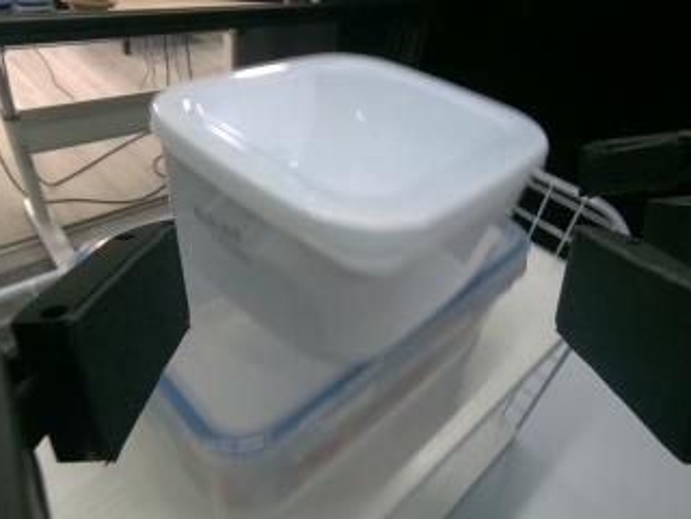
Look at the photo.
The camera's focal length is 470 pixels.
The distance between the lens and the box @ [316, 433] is 17.2 centimetres.
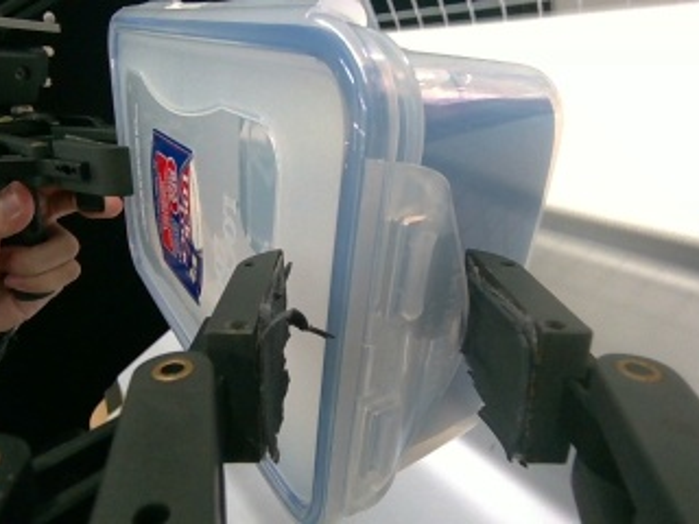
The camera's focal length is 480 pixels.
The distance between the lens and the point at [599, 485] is 6.6 centimetres.
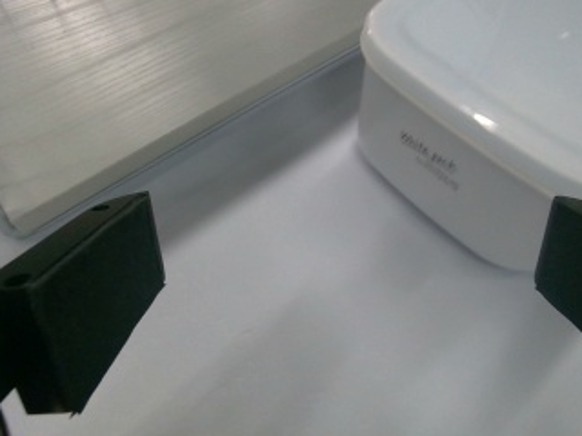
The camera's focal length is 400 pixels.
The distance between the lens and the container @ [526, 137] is 11.2 centimetres.
